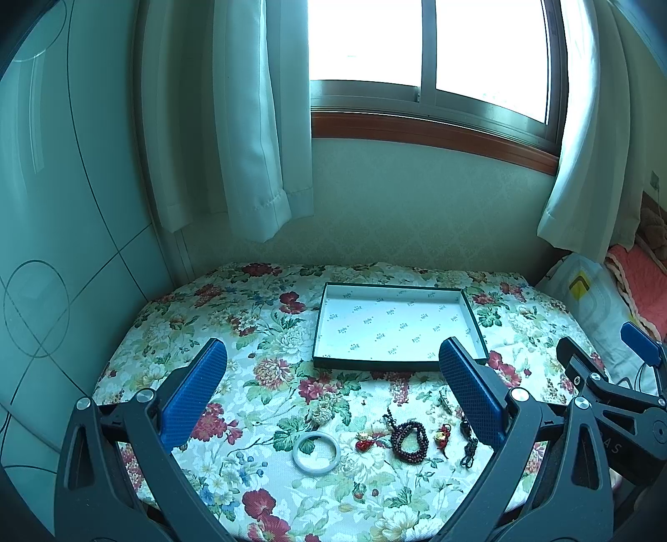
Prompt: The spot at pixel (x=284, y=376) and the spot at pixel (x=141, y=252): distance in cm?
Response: 57.6 cm

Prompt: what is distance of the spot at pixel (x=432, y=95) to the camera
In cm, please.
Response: 59.4 cm

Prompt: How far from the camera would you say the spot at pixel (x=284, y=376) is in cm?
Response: 42.0 cm

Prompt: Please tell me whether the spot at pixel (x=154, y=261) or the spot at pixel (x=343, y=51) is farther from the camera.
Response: the spot at pixel (x=154, y=261)

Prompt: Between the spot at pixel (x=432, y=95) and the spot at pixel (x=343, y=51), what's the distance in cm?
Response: 30.1 cm

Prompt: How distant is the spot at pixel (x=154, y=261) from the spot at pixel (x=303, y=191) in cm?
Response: 53.2 cm

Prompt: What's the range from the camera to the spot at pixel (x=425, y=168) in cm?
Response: 63.3 cm

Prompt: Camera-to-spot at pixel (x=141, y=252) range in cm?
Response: 61.4 cm

